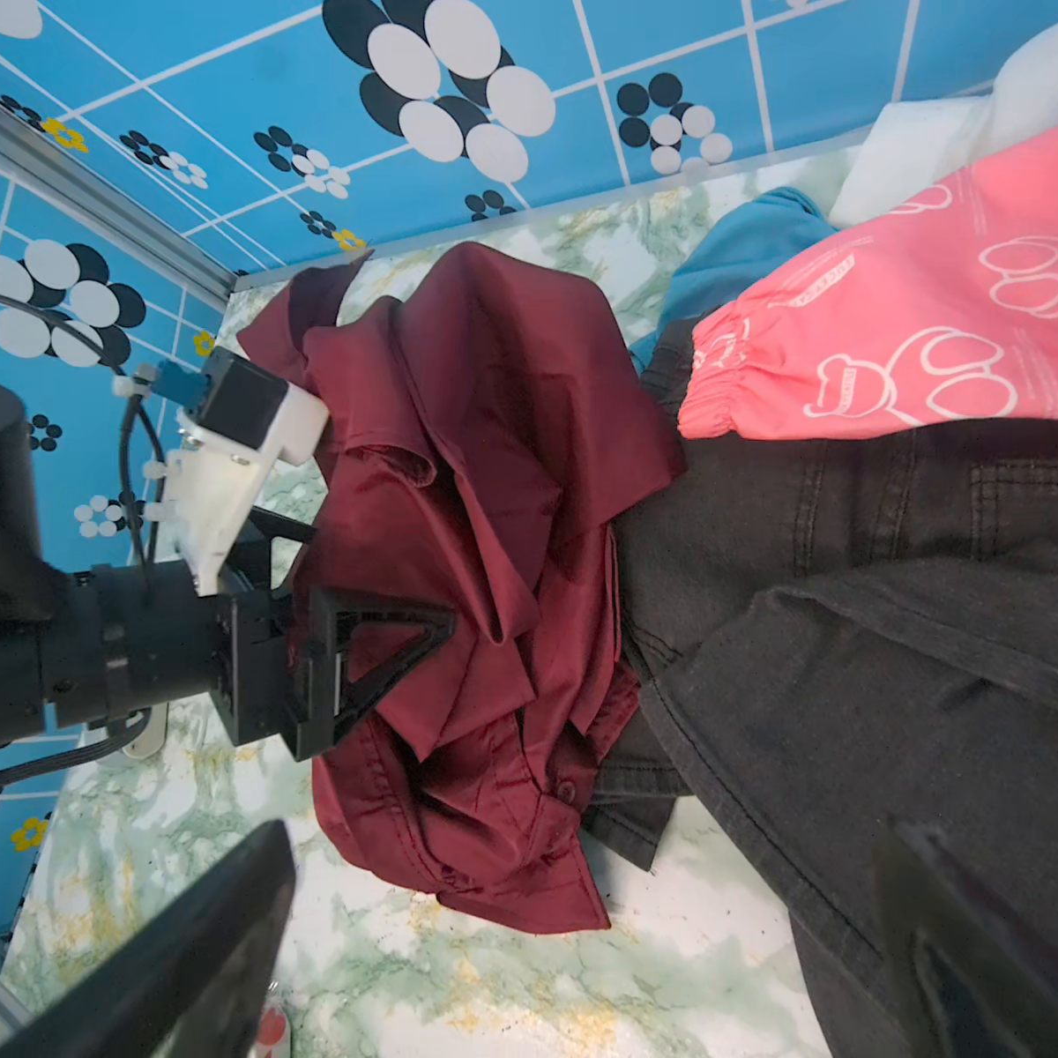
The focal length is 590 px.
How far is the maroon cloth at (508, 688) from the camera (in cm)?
29.1
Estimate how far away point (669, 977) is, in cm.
30.5
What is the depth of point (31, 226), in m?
0.64
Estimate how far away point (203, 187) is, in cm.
63.5
